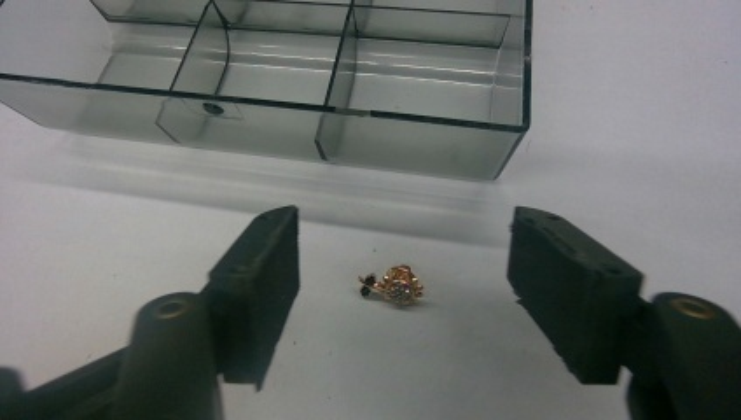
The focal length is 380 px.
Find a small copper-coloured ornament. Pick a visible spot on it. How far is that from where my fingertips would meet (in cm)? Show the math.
Where the fingertips would meet: at (399, 239), depth ~ 11.2 cm
Small copper-coloured ornament: at (399, 287), depth ~ 12.5 cm
Forward = object depth - fingertip depth = 12.5 - 11.2 = 1.3 cm
Right of the fingertips ~ 0.1 cm
Down from the fingertips ~ 1.7 cm
Distance = sqrt(forward**2 + right**2 + down**2) = sqrt(1.3**2 + 0.1**2 + 1.7**2) = 2.1 cm
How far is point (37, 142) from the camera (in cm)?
16.6
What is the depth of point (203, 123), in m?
0.127
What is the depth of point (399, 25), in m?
0.150
